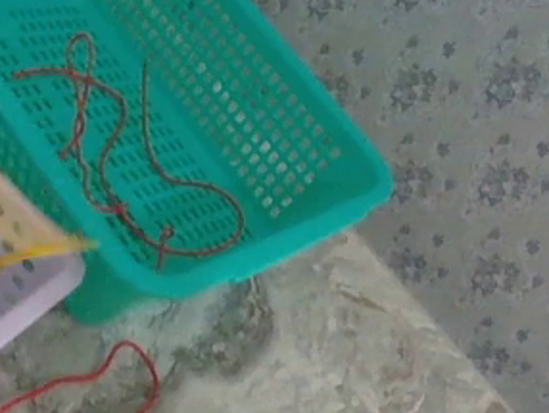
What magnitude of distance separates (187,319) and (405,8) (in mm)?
344

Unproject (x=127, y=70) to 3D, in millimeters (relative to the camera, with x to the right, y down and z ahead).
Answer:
(-121, -111, 626)

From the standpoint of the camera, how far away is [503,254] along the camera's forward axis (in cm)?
68.2

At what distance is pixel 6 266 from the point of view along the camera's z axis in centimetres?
40.0

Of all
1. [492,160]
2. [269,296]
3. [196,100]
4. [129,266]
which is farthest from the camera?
[492,160]

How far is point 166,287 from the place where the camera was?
36.6 centimetres

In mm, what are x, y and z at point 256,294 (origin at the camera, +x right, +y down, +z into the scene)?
(-14, 65, 552)

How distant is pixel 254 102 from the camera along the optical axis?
593 mm

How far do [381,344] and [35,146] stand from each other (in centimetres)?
33.2

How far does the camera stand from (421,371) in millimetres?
603

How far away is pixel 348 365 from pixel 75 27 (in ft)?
1.146

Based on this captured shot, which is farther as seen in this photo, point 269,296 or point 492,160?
point 492,160

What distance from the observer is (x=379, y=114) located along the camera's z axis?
27.99 inches

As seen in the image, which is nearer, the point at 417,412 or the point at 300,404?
the point at 300,404

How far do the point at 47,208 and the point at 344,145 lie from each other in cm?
24.4

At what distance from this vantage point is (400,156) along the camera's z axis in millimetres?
712

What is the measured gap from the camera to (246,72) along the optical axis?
593mm

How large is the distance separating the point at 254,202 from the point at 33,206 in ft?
0.791

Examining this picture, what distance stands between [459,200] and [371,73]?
14.1cm

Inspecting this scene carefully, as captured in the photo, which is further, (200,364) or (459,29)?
(459,29)

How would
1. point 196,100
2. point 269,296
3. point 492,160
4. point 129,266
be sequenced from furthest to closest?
point 492,160
point 196,100
point 269,296
point 129,266

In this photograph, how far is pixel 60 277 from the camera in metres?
0.361

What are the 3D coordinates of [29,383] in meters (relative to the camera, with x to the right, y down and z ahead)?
(-0.137, 0.098, 0.409)
